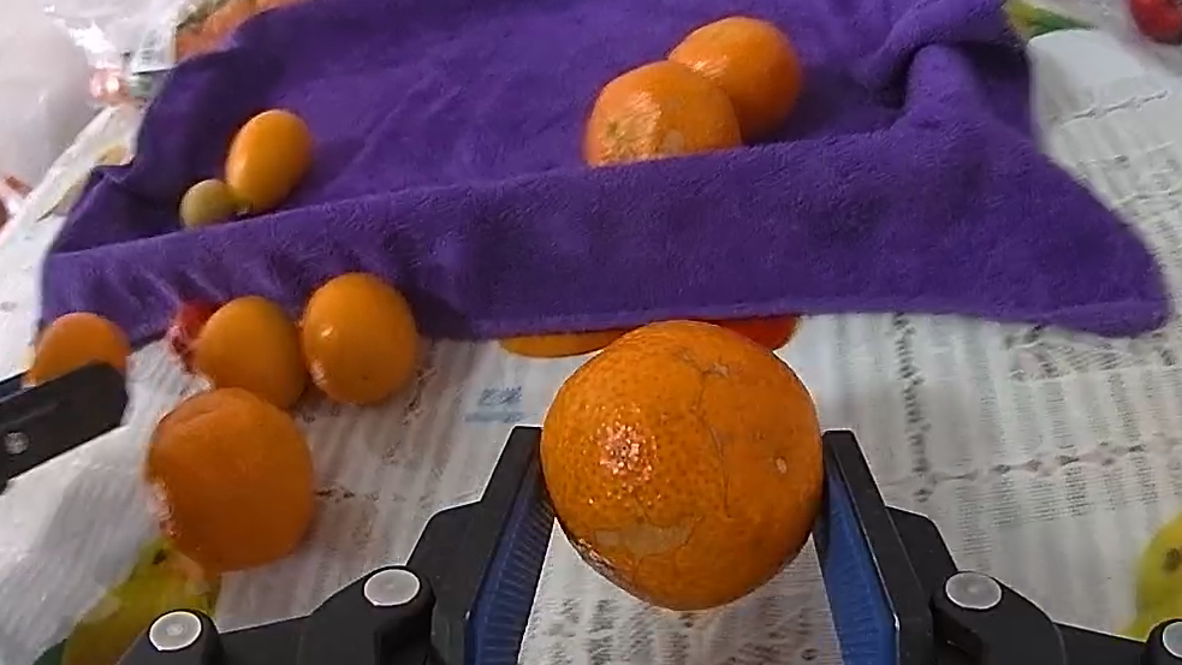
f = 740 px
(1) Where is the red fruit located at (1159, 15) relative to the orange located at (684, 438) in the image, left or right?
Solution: Right
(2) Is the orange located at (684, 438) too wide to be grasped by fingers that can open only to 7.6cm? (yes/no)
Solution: No
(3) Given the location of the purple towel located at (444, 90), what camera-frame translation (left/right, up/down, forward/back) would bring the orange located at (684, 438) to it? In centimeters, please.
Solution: Left: 10.1cm, up: 9.6cm, forward: 20.0cm
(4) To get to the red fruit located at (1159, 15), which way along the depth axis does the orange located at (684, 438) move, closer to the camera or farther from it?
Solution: Farther
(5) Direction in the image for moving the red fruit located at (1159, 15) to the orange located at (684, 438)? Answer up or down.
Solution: Down
